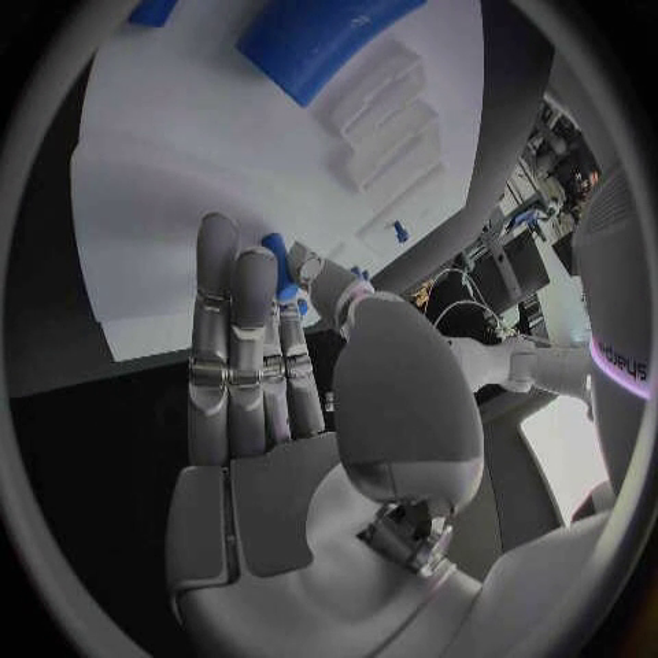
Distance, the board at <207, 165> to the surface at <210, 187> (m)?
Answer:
About 0.012 m
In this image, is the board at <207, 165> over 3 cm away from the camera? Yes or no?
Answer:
Yes
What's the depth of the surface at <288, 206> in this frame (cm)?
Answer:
About 11.9 cm
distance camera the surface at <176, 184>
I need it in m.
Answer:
About 0.065 m
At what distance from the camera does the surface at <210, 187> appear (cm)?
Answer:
About 7.8 cm
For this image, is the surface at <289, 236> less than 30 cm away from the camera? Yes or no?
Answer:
Yes
